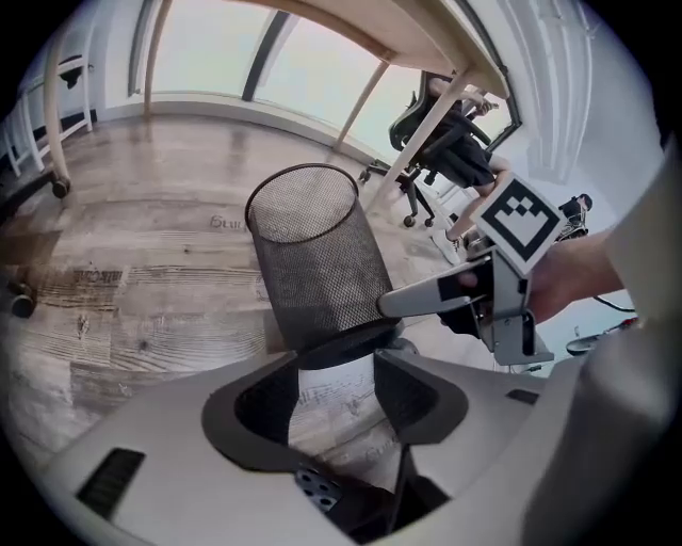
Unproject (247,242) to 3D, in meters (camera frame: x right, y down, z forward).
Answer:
(-0.216, -0.072, 0.353)

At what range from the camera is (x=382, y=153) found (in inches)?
54.78

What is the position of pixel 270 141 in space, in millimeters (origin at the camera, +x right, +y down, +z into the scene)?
(-346, -674, 649)

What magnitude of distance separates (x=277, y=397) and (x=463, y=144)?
3.689 feet

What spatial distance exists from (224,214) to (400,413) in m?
0.488

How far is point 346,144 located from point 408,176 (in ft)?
1.640

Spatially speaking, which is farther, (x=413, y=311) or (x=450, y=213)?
(x=450, y=213)

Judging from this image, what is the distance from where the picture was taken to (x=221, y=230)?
0.328 m

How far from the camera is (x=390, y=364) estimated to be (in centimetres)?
7.5

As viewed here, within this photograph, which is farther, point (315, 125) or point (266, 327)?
point (315, 125)

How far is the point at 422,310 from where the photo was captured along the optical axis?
0.133 meters

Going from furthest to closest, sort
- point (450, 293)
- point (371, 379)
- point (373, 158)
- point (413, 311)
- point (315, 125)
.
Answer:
point (373, 158) > point (315, 125) > point (371, 379) > point (413, 311) > point (450, 293)

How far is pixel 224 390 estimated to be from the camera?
0.043 meters

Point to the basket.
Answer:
(325, 268)

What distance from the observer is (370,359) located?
361 mm

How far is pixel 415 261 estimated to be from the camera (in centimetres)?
72.3

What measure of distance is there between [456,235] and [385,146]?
3.734 ft

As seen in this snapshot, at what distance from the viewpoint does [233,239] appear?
337 millimetres
